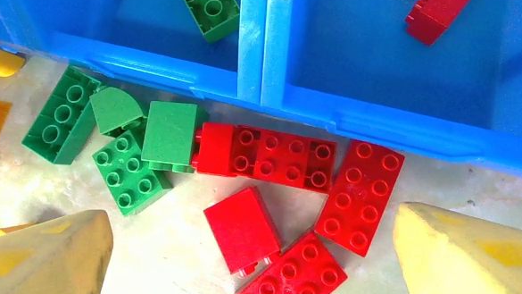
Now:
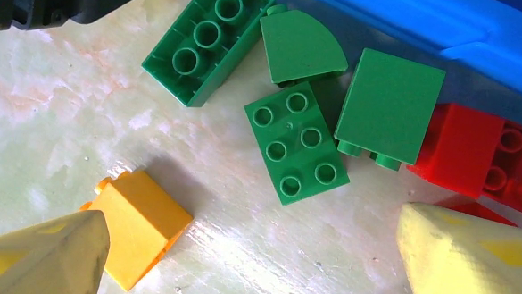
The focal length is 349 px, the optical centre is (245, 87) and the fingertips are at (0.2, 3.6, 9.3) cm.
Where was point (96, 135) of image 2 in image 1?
out of view
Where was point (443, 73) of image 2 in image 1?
[195, 106]
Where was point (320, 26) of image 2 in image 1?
[125, 93]
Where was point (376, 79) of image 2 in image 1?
[159, 118]
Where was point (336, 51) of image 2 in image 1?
[135, 106]
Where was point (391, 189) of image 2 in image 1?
[202, 190]
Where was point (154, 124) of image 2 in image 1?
[42, 186]
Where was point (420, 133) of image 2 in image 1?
[188, 144]
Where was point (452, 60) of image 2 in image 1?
[203, 98]
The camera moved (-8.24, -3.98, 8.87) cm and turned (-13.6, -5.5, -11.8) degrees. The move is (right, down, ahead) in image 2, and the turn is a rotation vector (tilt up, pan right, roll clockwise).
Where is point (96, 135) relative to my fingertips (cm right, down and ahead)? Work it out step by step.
Same point in image 1: out of view, so can't triangulate
Estimated depth ≈ 19.5 cm
Right of the camera = (x - centre x) · depth / focal length = (96 - 245) · 19.5 / 349 = -8.3 cm
Down from the camera = (y - centre y) · depth / focal length = (135 - 87) · 19.5 / 349 = 2.7 cm
Offset = (right, down, depth) - fingertips = (-8.3, 2.7, 19.5) - (0.2, 3.6, 9.3) = (-8.5, -0.9, 10.2) cm
Between the fingers? no
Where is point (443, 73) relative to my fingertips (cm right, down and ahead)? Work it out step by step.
Same point in image 1: (195, 106)
Lens distortion: small
With the camera's turn undone = (195, 106) rotated by (13.6, 5.5, 11.8) degrees = (234, 16)
Shift in x = 234 - 443 = -209 px
Pixels from centre = 234 - 245 = -11 px
Depth = (focal length · move right - pixels from centre · move ahead) / shift = (349 · (-8.24) - (-11) · 8.87) / (-209) = (-2875.76 - (-97.57)) / (-209) = -2778.19 / (-209) = 13.3 cm
Right of the camera = (x - centre x) · depth / focal length = (443 - 245) · 13.3 / 349 = 7.5 cm
Down from the camera = (y - centre y) · depth / focal length = (73 - 87) · 13.3 / 349 = -0.5 cm
Offset = (right, down, depth) - fingertips = (7.5, -0.5, 13.3) - (0.2, 3.6, 9.3) = (7.3, -4.1, 4.0) cm
Between the fingers? no
